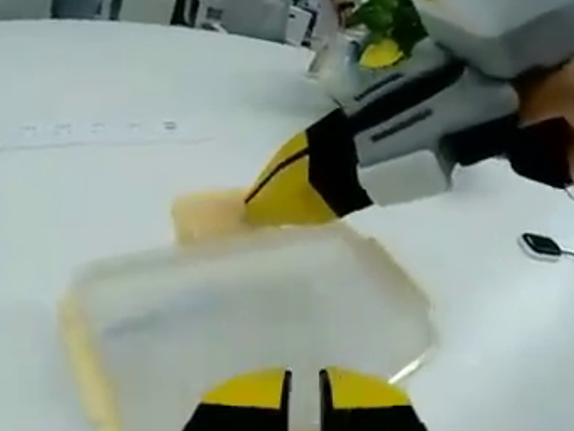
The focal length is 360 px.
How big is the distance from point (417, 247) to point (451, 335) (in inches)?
4.57

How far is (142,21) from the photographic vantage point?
88.30 inches

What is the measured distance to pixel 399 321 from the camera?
0.274m

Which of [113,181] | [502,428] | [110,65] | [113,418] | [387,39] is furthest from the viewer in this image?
[110,65]

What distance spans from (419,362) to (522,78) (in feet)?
0.712

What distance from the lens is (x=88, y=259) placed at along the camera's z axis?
0.224 m

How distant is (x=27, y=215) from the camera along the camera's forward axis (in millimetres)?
227

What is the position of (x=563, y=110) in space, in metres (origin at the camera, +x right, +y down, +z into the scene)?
(0.102, -0.038, 0.099)

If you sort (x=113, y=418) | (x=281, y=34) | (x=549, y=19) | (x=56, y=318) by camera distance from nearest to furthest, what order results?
(x=549, y=19) → (x=113, y=418) → (x=56, y=318) → (x=281, y=34)

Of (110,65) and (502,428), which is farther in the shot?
(110,65)

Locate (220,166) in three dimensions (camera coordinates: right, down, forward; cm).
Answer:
(-7.0, -5.1, 36.9)

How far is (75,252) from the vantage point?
222 millimetres

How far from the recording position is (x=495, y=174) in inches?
27.93

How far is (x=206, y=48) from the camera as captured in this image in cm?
73.5

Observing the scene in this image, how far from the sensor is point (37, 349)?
6.32 inches

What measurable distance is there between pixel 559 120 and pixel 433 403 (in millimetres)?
203

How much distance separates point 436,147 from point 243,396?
0.101 meters

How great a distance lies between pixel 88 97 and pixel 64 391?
37.4 centimetres

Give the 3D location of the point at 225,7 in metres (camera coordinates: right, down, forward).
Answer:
(-0.453, -1.451, 2.183)

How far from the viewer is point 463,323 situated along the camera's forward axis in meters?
0.292

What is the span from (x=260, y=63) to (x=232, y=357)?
0.693 metres

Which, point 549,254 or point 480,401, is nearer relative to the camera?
point 480,401

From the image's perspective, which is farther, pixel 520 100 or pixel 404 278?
pixel 404 278
